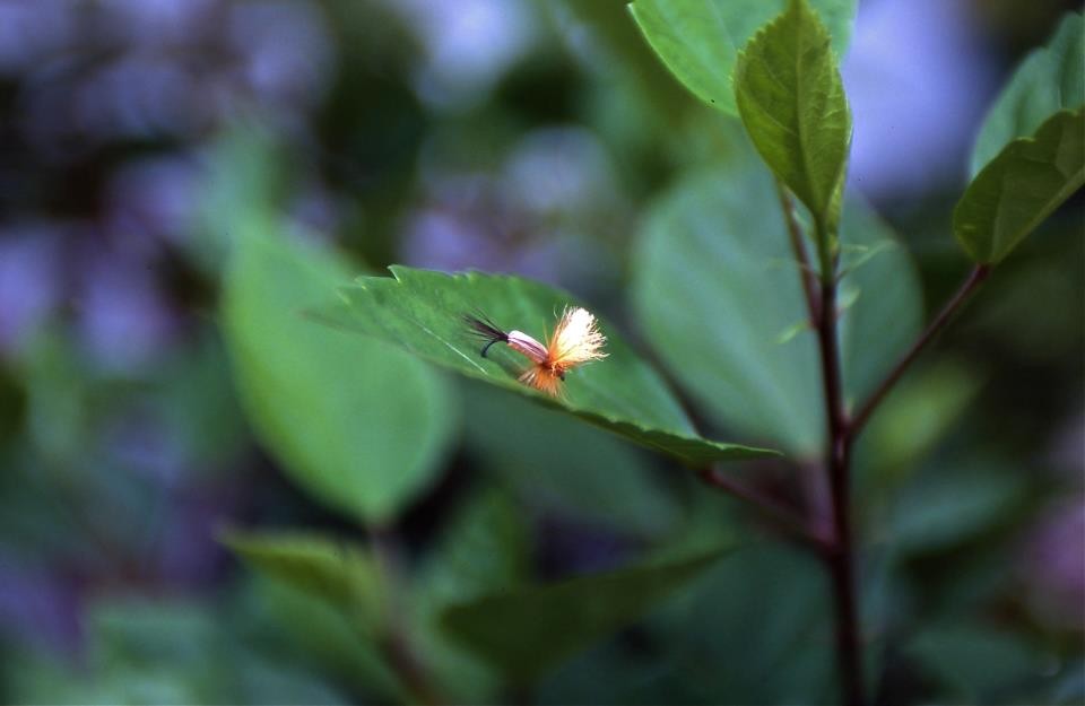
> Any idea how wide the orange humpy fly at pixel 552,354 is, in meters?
0.011 m or so.
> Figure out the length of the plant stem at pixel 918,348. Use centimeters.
2.8 cm end to end.
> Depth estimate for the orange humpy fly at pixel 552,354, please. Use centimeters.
Approximately 21.7 cm.
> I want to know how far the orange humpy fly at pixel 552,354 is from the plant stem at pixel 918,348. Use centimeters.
~4.8 cm
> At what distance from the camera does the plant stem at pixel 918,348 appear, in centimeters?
Its depth is about 22.1 cm.
